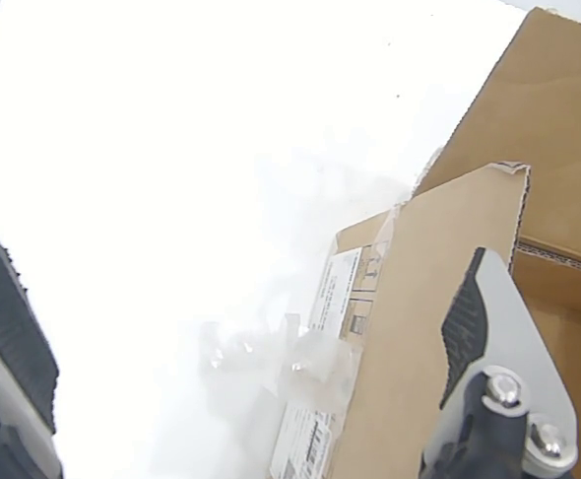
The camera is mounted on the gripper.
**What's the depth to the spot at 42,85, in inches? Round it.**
~16 in

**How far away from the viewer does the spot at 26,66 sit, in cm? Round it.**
~41 cm

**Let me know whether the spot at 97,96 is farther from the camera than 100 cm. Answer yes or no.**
no

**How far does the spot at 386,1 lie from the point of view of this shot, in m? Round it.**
~0.50 m

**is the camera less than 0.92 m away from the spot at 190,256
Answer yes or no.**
yes

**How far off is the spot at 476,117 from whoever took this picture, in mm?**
~250 mm

